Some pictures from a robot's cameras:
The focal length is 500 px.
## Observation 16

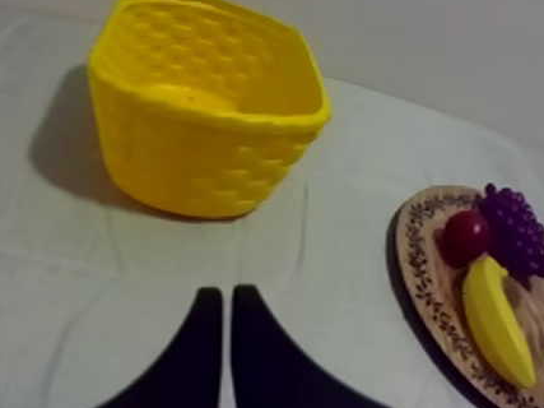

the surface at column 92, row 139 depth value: 43.8 centimeters
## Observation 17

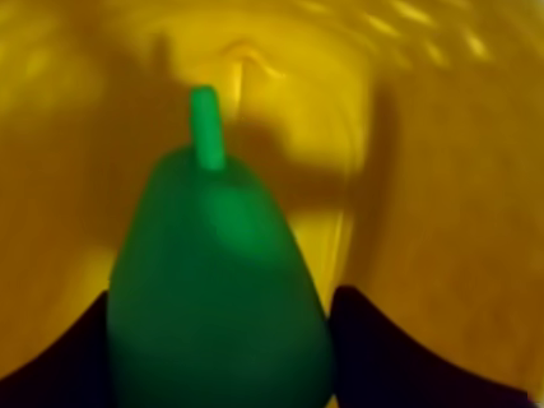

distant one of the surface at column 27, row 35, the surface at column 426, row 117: the surface at column 426, row 117
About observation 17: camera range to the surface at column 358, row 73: 19.4 centimeters
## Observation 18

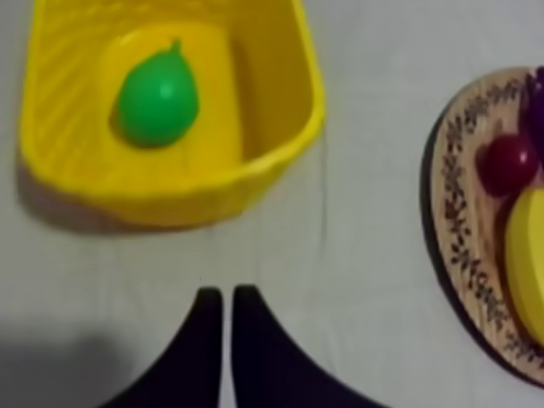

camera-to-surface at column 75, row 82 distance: 37.2 centimeters
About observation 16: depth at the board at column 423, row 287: 42.1 centimeters
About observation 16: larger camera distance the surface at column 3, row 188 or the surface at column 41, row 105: the surface at column 41, row 105
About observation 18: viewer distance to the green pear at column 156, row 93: 35.4 centimeters
